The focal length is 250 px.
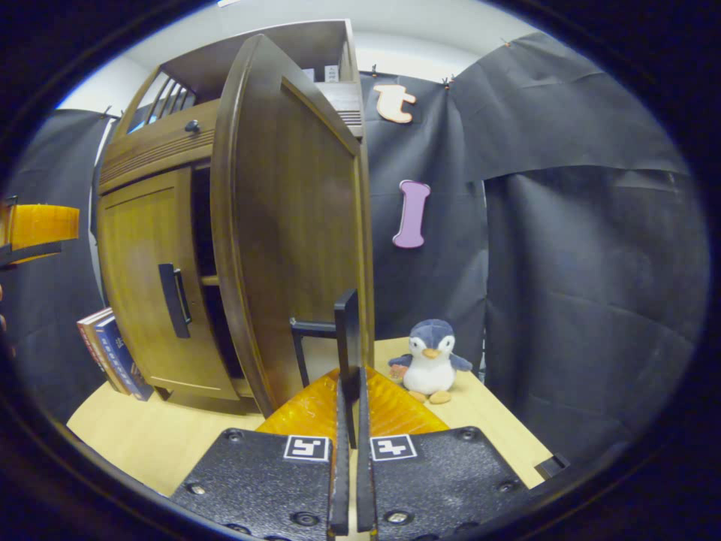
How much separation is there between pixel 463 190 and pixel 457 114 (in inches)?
18.88

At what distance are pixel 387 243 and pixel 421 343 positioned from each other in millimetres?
599

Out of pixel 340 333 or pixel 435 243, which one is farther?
pixel 435 243

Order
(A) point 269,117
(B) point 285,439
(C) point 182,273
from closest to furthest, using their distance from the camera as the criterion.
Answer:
(B) point 285,439, (A) point 269,117, (C) point 182,273

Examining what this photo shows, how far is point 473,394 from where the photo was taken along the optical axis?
45.9 cm

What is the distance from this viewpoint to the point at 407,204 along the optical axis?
95.3 cm

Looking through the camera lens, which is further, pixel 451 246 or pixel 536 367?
pixel 451 246

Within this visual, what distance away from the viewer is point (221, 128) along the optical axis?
8.0 centimetres

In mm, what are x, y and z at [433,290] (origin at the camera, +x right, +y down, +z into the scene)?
(329, 100, 1042)

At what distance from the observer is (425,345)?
460 mm

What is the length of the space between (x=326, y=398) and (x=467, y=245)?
104.3 centimetres

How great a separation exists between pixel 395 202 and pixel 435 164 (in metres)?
0.281

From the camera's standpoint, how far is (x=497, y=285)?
34.53 inches

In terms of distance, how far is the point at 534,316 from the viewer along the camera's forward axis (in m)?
0.620

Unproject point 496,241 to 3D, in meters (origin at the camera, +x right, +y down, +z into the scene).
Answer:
(0.550, -0.135, 0.862)

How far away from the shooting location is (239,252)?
0.102 metres

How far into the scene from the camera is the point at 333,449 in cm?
5.8

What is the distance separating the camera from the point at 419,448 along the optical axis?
0.054 meters

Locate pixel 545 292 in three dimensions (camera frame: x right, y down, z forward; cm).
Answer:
(55.7, 7.0, 56.4)

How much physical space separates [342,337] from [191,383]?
497 mm

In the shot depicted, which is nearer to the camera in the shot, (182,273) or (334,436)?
(334,436)

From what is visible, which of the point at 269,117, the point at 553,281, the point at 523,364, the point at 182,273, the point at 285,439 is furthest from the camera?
the point at 523,364

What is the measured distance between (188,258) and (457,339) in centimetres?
113.3
